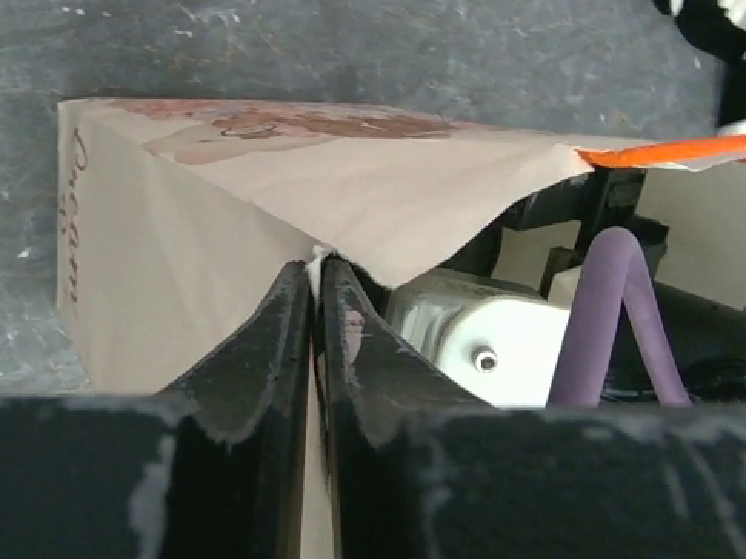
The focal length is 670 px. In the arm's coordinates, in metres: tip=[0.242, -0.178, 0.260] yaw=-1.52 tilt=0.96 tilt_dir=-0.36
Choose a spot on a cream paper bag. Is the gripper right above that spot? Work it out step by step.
Cream paper bag: pixel (211, 185)
Going straight down, the gripper lands at: (95, 216)
Error right in the image ≈ -0.016 m (measured in the arm's xy plane; from this camera angle, the point appears right of the landing spot)
Error up in the image ≈ 0.021 m
Image right, in the arm's axes = (cos(yaw), sin(yaw)) = (cos(-1.52), sin(-1.52)) = (0.051, -0.999)
Image up, in the arm's axes = (-sin(yaw), cos(yaw)) = (0.999, 0.051)
Move = error right × image right + error up × image up = -0.016 × (0.051, -0.999) + 0.021 × (0.999, 0.051) = (0.020, 0.017) m
Target = tip + move = (0.242, -0.178) + (0.020, 0.017) = (0.262, -0.161) m
Distance to move = √(0.020² + 0.017²) = 0.026 m
Lined up (within 0.02 m)? 0.026 ≥ 0.02, so no
